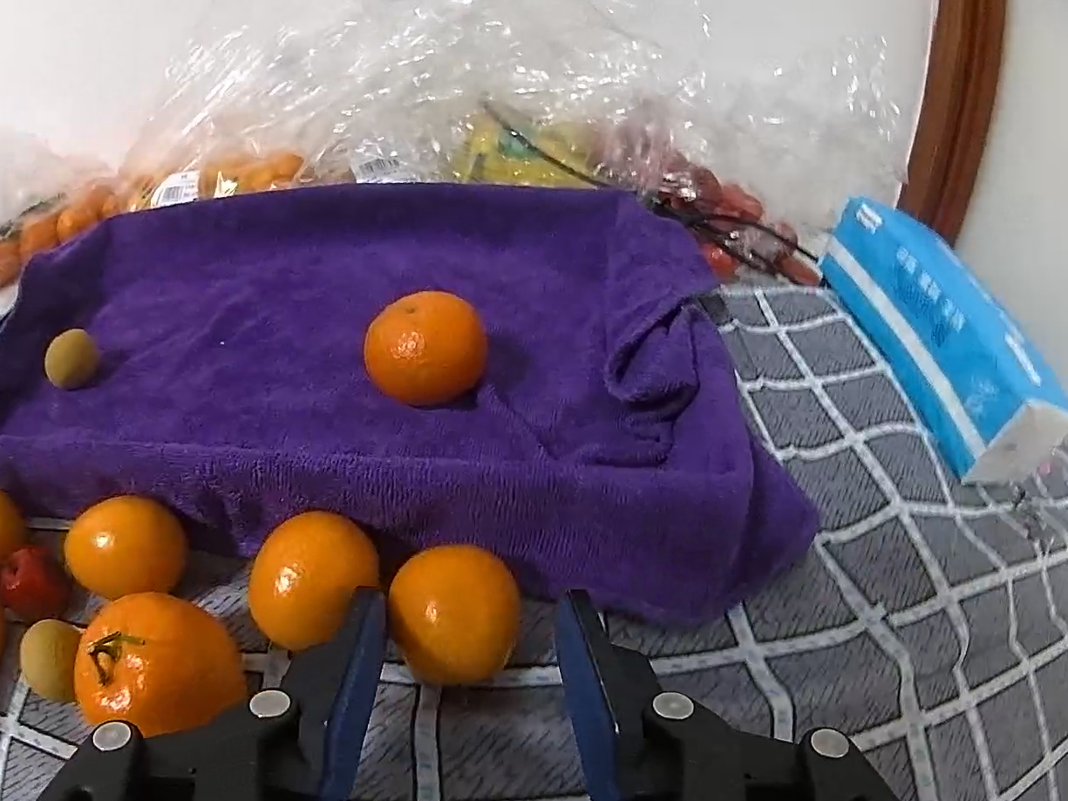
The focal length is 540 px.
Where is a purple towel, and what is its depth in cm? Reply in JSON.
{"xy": [288, 432], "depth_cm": 17.8}
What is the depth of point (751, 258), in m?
0.263
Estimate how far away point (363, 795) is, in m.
0.105
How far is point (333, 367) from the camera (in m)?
0.203
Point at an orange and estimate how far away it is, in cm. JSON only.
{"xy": [453, 613], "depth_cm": 11.0}
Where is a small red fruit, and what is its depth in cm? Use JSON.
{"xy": [32, 580], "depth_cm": 12.1}
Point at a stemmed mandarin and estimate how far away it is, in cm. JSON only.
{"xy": [157, 663], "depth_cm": 9.2}
